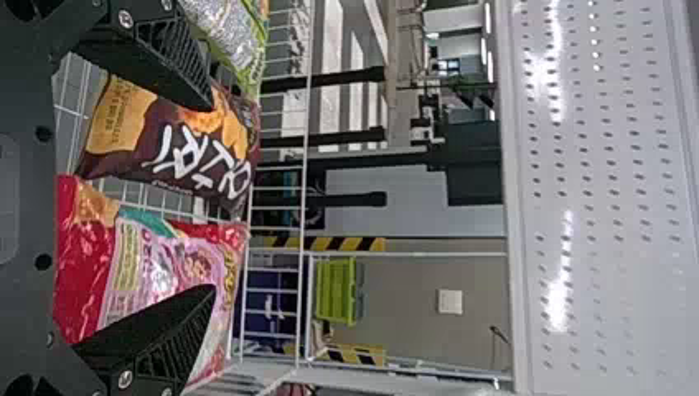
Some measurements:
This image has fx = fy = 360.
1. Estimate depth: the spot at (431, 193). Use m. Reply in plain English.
I'd say 2.12 meters.
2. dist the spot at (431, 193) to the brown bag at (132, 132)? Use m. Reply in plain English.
The distance is about 1.96 meters.
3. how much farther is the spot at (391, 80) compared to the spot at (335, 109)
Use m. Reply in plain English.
About 2.68 meters.
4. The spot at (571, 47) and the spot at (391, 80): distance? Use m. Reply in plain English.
It's about 6.29 meters.
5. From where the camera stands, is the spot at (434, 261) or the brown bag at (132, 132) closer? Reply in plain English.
The brown bag at (132, 132), I think.
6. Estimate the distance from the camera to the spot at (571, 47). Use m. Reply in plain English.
Somewhere near 0.41 meters.
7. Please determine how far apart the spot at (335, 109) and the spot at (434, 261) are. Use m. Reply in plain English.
About 2.21 meters, straight-line.
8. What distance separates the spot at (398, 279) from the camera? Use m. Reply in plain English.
The camera is 2.07 meters from the spot at (398, 279).
